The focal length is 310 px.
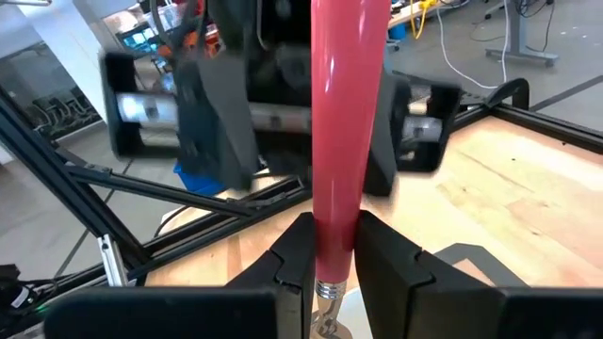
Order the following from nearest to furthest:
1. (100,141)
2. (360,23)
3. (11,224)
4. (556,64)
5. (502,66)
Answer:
(360,23) < (556,64) < (502,66) < (11,224) < (100,141)

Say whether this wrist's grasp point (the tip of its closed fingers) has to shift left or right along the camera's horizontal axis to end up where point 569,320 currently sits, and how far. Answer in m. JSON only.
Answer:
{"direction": "right", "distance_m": 0.020}

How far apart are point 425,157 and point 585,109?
2.32 meters

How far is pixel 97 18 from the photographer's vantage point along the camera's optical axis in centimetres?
424.7

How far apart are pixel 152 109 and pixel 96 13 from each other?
539.8cm

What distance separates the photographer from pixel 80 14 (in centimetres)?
416.0

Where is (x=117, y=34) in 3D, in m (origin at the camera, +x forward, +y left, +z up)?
(4.387, 2.686, 1.986)

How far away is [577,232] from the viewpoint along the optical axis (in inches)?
13.60

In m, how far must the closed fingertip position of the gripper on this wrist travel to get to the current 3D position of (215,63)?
0.09

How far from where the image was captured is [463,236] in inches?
15.46

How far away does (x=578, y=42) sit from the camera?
250.1 centimetres

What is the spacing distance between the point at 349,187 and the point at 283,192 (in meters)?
0.50

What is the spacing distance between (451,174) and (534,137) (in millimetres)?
152

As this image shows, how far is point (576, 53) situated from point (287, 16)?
320.1cm

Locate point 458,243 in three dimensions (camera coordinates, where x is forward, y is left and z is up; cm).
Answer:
(38.8, -19.9, -9.2)

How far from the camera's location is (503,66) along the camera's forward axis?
8.463 feet

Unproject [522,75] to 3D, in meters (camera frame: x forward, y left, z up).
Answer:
(2.376, -1.725, 0.751)

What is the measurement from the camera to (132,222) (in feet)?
8.39

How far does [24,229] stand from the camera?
307.9cm

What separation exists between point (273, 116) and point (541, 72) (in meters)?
2.94

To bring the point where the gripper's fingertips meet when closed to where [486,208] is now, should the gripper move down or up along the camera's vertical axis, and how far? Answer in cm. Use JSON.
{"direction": "down", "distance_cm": 3.2}

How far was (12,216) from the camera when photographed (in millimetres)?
3500

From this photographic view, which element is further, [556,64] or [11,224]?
[11,224]

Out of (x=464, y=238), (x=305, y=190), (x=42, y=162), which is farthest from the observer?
(x=305, y=190)

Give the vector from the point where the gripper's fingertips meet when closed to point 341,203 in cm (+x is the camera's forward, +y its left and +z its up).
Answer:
(-1.4, -0.2, 0.8)

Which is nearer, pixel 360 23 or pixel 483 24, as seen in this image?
pixel 360 23

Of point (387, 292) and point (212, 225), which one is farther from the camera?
point (212, 225)
